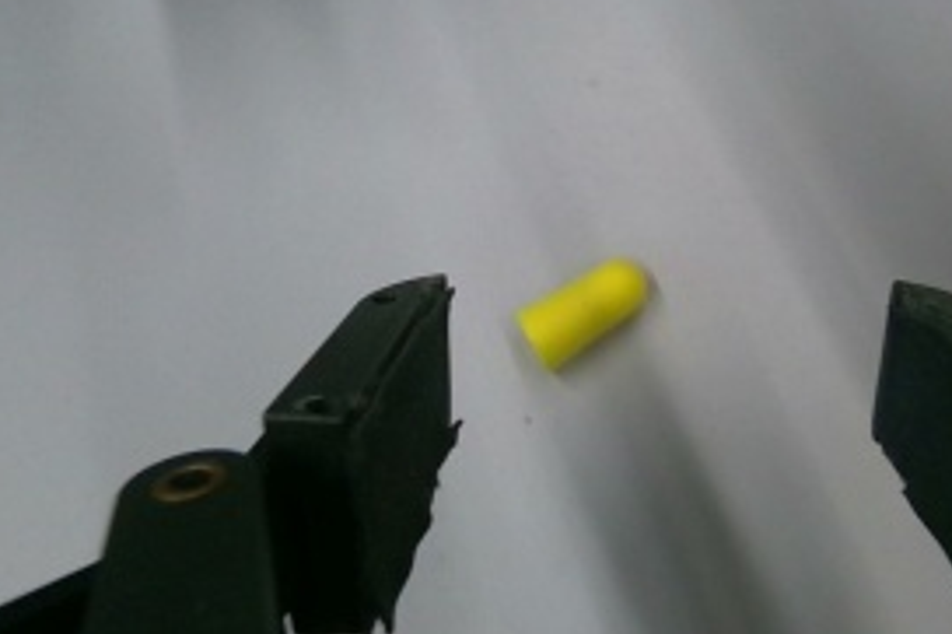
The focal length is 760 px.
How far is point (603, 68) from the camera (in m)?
0.167
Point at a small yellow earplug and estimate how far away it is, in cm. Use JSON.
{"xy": [589, 306], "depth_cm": 13.8}
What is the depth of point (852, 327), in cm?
13.9
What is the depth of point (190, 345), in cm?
15.8
